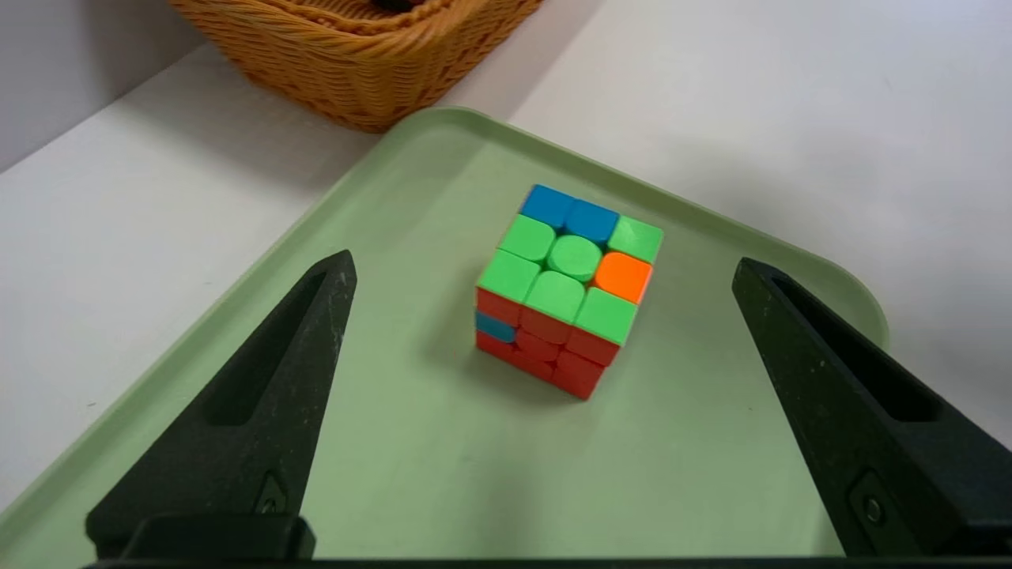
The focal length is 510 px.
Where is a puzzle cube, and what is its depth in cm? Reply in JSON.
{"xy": [570, 289], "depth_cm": 18.1}
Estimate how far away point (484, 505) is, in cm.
19.5
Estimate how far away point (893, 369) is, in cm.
8.3
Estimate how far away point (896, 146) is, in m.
0.315
